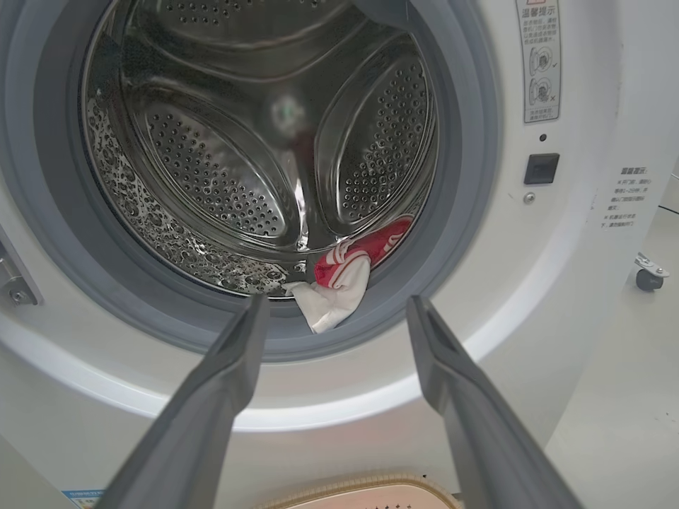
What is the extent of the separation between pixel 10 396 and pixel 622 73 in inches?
21.44

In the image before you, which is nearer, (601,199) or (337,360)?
(601,199)

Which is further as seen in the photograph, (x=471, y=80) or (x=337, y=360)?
(x=337, y=360)

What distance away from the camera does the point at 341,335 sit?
32.2 cm

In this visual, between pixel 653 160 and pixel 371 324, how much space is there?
24.2 centimetres

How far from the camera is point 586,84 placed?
0.688 feet

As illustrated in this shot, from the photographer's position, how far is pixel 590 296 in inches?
11.36

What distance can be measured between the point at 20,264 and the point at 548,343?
17.75 inches

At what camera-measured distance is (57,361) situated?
288mm

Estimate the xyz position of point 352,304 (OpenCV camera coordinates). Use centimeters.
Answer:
(1.2, 4.4, 30.0)

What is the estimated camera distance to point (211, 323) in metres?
0.304

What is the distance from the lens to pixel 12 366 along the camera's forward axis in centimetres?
28.8

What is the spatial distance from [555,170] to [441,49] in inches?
4.63

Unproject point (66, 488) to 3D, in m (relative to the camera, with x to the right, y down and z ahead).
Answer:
(-0.330, 0.283, 0.391)

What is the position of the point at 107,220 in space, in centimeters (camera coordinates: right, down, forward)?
(-19.6, -2.8, 29.2)

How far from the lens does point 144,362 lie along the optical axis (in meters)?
0.309

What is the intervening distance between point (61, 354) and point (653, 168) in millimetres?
480

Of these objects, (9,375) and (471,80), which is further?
(9,375)

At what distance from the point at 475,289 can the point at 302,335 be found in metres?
0.159

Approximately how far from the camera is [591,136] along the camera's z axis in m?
0.222

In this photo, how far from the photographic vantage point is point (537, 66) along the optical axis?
209 millimetres
